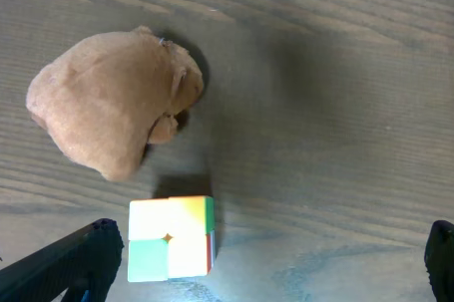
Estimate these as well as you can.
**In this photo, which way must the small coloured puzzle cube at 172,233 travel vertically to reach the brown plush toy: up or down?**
Up.

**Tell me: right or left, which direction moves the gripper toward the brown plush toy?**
Left.

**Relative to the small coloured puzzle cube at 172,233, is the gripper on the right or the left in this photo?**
Right.

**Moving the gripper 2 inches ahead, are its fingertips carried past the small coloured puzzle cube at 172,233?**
Nope.

